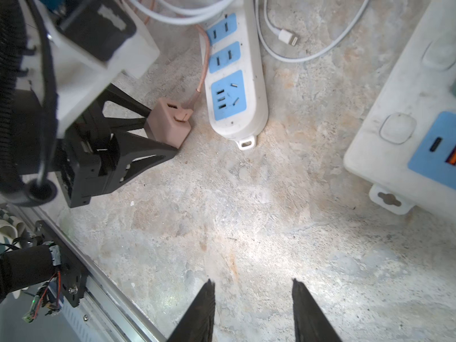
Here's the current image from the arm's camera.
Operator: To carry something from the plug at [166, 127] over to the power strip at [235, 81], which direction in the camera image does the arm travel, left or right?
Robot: right
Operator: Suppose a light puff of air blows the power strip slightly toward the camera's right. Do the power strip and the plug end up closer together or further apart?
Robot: further apart
